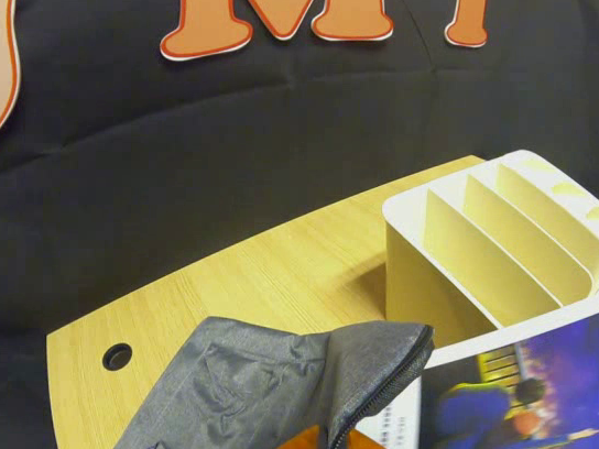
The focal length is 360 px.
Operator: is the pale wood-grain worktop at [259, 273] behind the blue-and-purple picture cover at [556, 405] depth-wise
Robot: Yes.
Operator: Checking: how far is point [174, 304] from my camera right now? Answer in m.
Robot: I'd say 0.550 m.
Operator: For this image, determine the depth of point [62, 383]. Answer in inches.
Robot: Point [62, 383] sits about 16.5 in away.
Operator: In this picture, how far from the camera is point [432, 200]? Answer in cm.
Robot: Its depth is about 43.7 cm.
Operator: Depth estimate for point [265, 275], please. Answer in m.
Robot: 0.586 m or so.
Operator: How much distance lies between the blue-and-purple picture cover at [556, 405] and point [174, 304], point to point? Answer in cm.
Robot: ~55.1 cm
